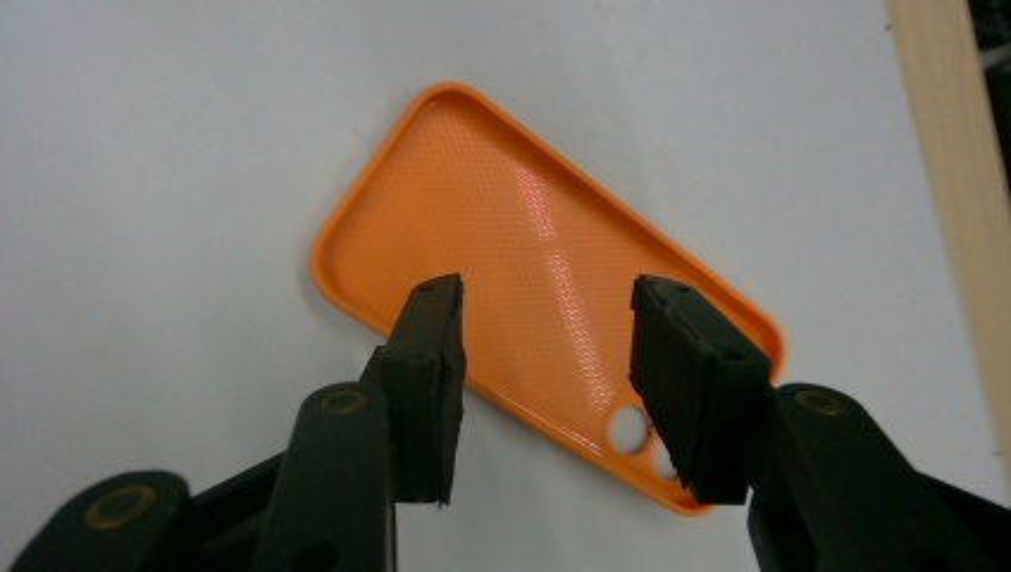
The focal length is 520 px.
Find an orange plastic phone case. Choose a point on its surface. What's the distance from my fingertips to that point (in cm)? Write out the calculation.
Where the fingertips would meet: pixel (545, 315), depth ≈ 11.2 cm
Orange plastic phone case: pixel (468, 203), depth ≈ 16.0 cm
Forward = object depth - fingertip depth = 16.0 - 11.2 = 4.8 cm
Right of the fingertips ≈ -2.0 cm
Down from the fingertips ≈ -3.2 cm
Distance = √(forward² + right² + down²) = √(4.8² + (-2.0)² + (-3.2)²) = 6.1 cm
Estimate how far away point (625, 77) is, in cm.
18.2
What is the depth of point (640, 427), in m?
0.178
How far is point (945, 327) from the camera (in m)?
0.228
